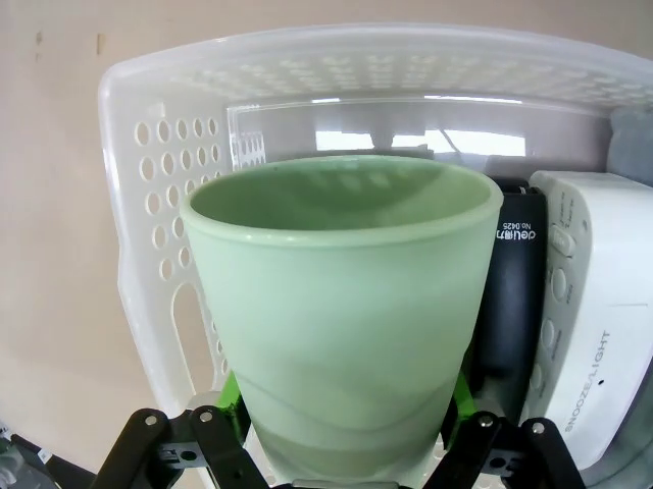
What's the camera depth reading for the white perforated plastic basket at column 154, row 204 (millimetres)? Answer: 116
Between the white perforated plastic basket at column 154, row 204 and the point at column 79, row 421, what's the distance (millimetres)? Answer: 306
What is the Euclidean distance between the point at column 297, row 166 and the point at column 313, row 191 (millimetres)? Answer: 10
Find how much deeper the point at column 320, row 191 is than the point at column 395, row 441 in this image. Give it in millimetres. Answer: 31
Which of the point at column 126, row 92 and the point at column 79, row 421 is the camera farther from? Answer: point at column 79, row 421
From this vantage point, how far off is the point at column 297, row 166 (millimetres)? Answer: 119
